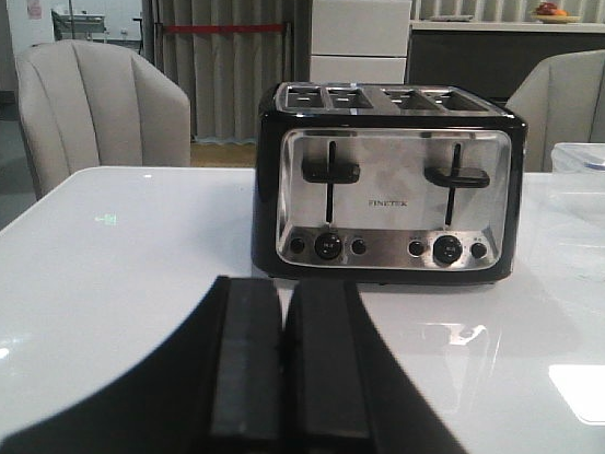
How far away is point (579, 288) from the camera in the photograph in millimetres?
565

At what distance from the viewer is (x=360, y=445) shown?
2.84 inches

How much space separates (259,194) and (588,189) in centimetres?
49.1

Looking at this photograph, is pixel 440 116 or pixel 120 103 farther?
pixel 120 103

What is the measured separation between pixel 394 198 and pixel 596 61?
4.824 ft

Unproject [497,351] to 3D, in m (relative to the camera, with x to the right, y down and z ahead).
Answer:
(0.159, 0.102, 0.455)

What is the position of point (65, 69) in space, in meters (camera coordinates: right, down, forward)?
(-0.657, -0.436, 1.453)

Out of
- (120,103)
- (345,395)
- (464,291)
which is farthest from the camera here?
(120,103)

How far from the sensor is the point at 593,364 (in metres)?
0.442

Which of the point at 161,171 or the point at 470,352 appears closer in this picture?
the point at 470,352

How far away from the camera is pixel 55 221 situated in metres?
0.683

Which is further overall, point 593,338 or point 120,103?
point 120,103

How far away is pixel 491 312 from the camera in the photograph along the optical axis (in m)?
0.513

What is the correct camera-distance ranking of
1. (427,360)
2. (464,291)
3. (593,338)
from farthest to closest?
(464,291) → (593,338) → (427,360)

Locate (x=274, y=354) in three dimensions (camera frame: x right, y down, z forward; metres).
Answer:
(-0.005, 0.021, 0.091)

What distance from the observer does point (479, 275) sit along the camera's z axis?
1.747 feet

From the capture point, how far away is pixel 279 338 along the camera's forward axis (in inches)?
3.83

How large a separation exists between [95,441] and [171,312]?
0.443 metres

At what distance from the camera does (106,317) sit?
0.482 m

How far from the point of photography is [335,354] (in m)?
0.091

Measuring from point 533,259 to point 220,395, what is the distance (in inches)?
23.98

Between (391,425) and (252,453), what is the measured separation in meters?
0.019

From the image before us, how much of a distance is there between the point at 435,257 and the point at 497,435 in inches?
7.52
